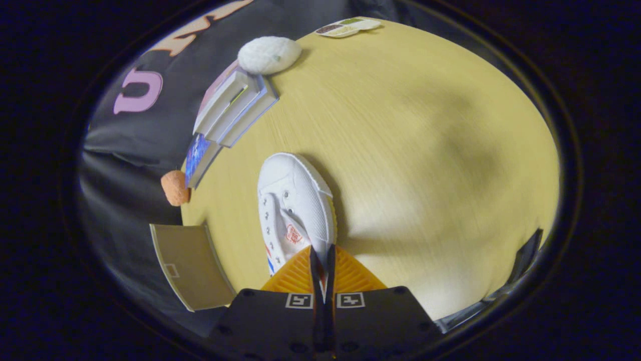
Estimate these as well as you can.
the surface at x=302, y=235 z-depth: 14.8 cm
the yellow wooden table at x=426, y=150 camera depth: 14.7 cm
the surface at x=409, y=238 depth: 15.1 cm
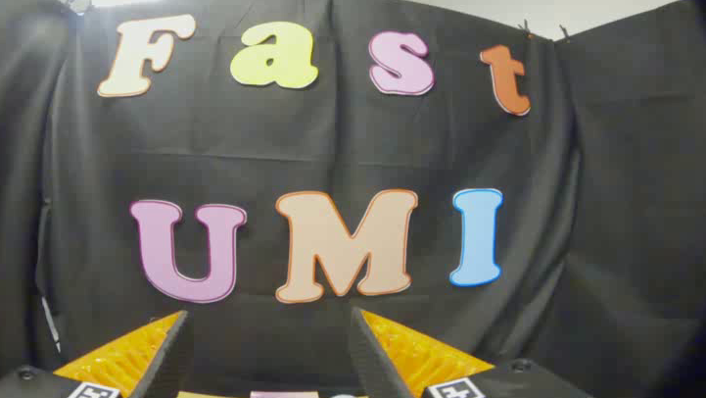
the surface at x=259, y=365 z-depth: 77.2 cm
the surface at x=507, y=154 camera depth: 97.6 cm
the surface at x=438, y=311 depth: 88.7 cm
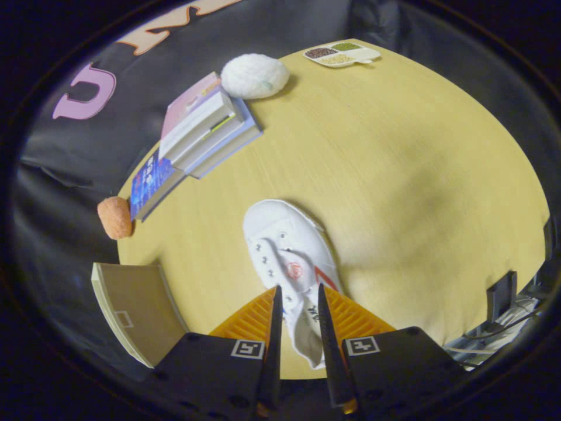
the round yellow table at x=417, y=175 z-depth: 20.0 cm
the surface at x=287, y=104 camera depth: 31.9 cm
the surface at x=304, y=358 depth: 20.8 cm
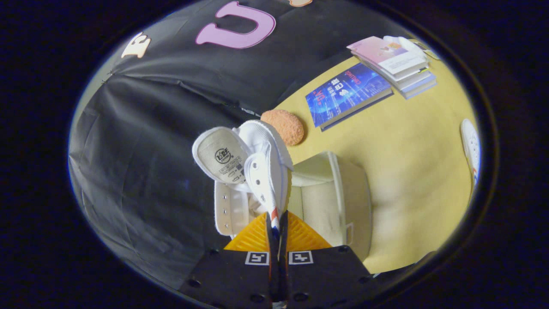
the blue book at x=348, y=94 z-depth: 33.6 cm
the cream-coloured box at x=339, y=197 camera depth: 16.3 cm
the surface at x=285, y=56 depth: 48.0 cm
